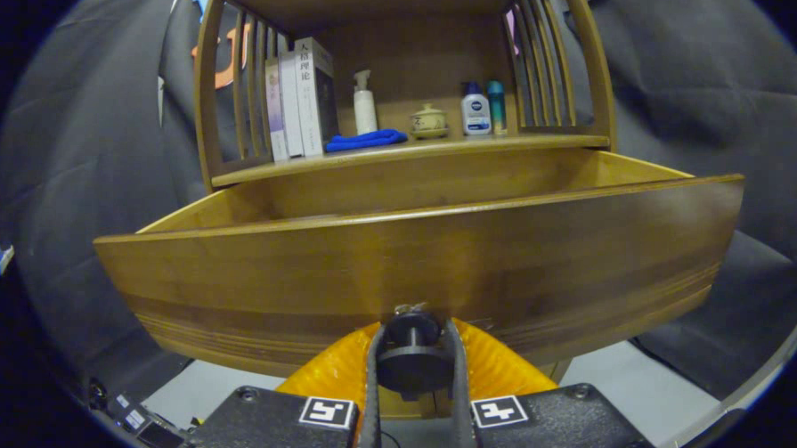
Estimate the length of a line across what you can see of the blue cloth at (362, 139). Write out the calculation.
Actual span ≈ 14.6 cm
Opposite edges: (327, 144), (405, 134)
Span in pixels = √((405 - 327)² + (144 - 134)²) = 79 px
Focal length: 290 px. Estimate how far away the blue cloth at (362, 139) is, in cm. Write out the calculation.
Distance from the camera = focal length × actual span / span in pixels = 290 × 14.6 / 79 = 53.6 cm
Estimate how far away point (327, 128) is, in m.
0.53
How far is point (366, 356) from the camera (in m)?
0.11
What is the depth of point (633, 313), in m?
0.16
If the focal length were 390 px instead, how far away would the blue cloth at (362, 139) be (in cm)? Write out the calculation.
Distance from the camera = focal length × actual span / span in pixels = 390 × 14.6 / 79 = 72.1 cm
